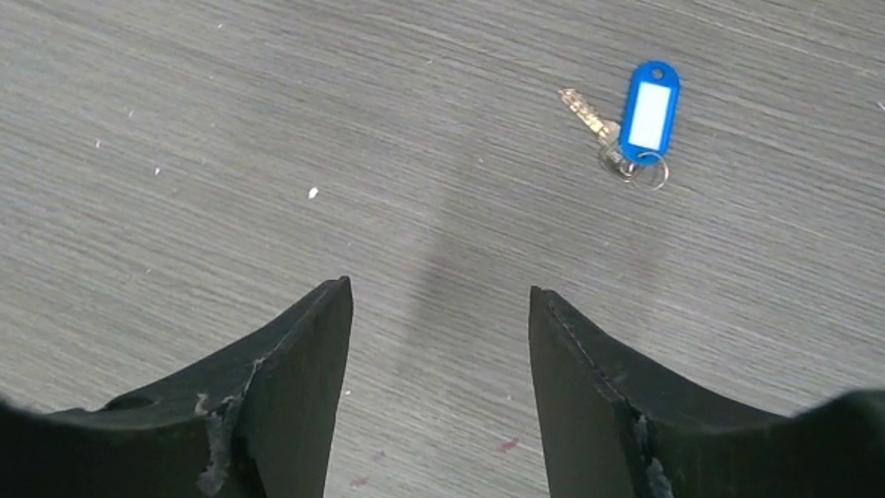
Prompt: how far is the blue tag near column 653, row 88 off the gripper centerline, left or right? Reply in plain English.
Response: Roughly 3.8 inches right.

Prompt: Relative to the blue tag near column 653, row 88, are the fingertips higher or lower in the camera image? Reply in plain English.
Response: In the camera image, the fingertips appear lower than the blue tag near column 653, row 88.

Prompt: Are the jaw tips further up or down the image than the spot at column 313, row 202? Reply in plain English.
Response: The jaw tips are further down in the image.

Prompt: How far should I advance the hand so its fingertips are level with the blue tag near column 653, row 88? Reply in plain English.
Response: Estimated 5.5 inches.

